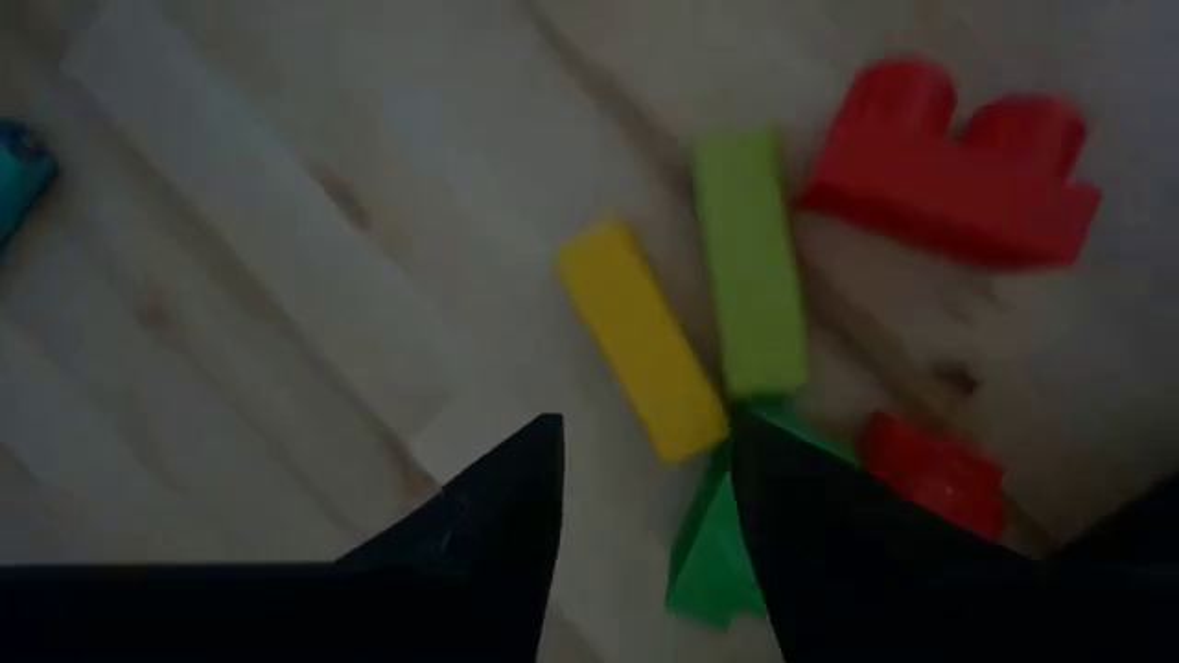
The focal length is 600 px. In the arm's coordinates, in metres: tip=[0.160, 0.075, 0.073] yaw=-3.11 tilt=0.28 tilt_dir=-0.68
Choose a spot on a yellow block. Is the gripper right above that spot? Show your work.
Yellow block: at (642, 341)
Where the gripper would land: (680, 356)
Error right in the picture ≈ -0.011 m
Error up in the picture ≈ 0.003 m
Picture right, in the arm's axes = (cos(yaw), sin(yaw)) = (cos(-3.11), sin(-3.11)) = (-1.000, -0.032)
Picture up, in the arm's axes = (-sin(yaw), cos(yaw)) = (0.032, -1.000)
Move = error right × picture right + error up × picture up = -0.011 × (-1.000, -0.032) + 0.003 × (0.032, -1.000) = (0.011, -0.003) m
New position = tip + move = (0.160, 0.075) + (0.011, -0.003) = (0.171, 0.072) m
Length of the move = √(0.011² + (-0.003)²) = 0.011 m
Lined up (within 0.02 m)? 0.011 < 0.02, so yes
